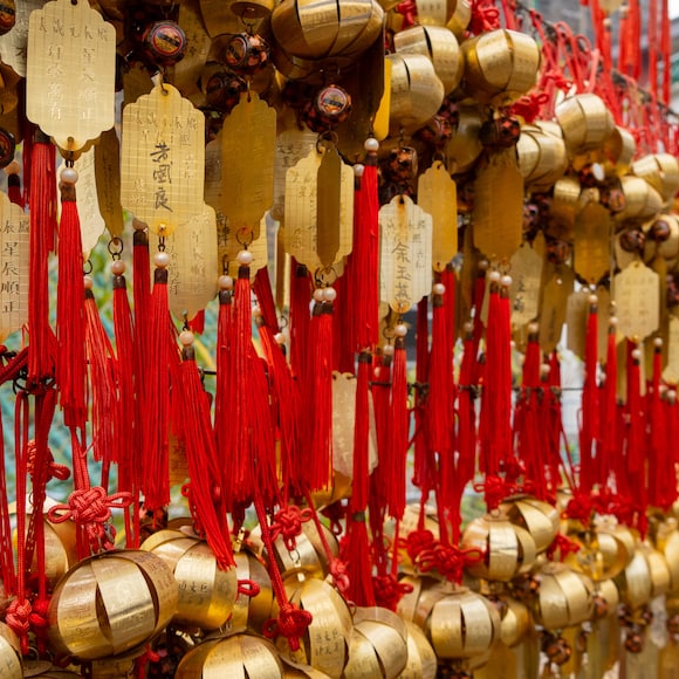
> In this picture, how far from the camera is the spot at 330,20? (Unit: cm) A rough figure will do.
Approximately 62 cm
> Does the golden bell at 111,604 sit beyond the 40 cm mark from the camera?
Yes
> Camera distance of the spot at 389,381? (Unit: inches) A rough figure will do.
Approximately 30 in
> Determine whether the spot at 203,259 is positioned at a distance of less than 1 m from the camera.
Yes
